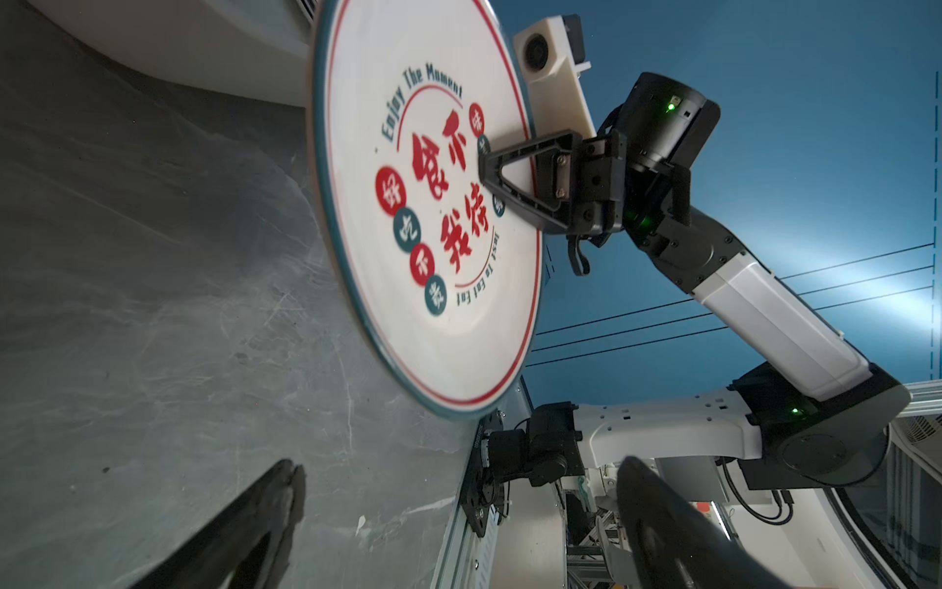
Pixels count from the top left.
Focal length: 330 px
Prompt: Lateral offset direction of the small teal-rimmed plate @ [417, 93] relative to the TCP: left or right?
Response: left

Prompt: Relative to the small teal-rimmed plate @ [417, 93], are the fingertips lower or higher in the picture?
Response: lower

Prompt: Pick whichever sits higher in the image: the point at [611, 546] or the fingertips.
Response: the fingertips

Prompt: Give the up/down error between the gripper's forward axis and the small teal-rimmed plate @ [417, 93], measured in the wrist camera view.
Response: 3.7 inches up

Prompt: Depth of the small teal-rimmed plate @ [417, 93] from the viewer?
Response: 5.8 inches

